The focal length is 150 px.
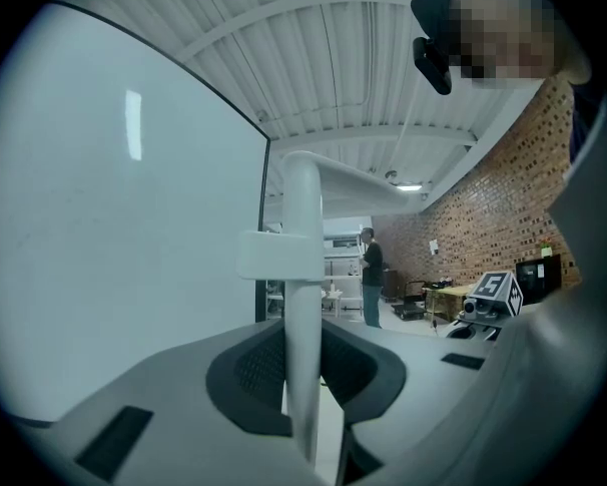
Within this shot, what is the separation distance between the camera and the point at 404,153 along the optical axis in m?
2.022

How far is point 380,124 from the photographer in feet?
5.080

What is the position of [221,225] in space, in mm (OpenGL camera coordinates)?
(-221, 45, -377)

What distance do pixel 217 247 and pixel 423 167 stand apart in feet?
11.478

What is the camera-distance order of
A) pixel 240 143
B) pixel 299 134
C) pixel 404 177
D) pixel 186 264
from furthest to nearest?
pixel 404 177 > pixel 299 134 > pixel 240 143 > pixel 186 264

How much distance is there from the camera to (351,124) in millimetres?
1607

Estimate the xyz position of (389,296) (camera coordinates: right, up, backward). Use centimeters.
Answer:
(287.0, -180.3, -457.5)

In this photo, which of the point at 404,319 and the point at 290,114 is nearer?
the point at 290,114

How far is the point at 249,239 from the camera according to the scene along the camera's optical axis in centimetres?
7.1

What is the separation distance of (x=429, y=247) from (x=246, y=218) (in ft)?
13.477

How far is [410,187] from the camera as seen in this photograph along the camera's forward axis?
7.512ft

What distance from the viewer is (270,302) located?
323.4cm

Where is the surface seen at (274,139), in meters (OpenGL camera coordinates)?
(-0.405, 1.476, -1.871)

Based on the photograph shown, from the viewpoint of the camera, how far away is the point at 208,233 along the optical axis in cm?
34.1

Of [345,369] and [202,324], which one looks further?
[202,324]

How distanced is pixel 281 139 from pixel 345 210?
7.508 ft

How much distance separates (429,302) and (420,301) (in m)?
0.210

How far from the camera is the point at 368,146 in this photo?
1975mm

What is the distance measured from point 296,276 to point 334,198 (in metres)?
3.768

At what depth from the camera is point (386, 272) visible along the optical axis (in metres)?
4.813

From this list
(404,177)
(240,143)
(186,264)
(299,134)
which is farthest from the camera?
(404,177)

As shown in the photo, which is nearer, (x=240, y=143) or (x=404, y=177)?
(x=240, y=143)

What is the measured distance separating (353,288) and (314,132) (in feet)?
10.847
